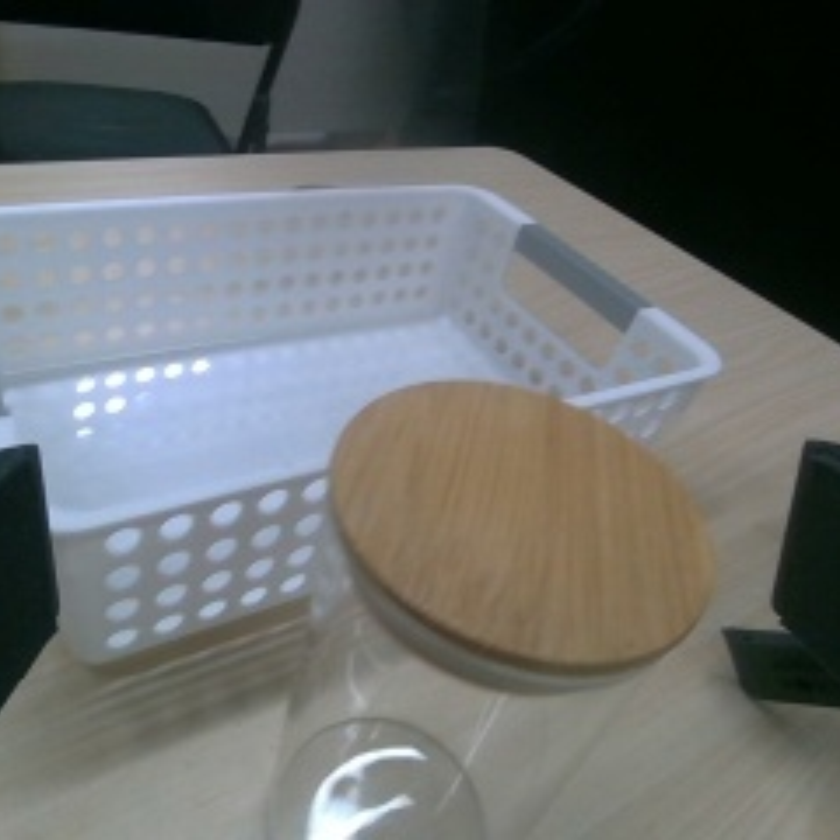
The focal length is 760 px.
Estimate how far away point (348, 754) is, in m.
0.141
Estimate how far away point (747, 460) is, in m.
0.378
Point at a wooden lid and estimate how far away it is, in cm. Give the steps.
Pixel: (523, 526)
Opposite edges: (341, 437), (698, 616)
Size in the image = √((698 − 341)² + (616 − 437)²) = 399 px
Physical size ≈ 6.5 cm
Depth = focal length × physical size ÷ size in the image = 760 × 6.5 ÷ 399 = 12.4 cm
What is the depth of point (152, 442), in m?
0.311
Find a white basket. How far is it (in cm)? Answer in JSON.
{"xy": [176, 330], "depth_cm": 35.5}
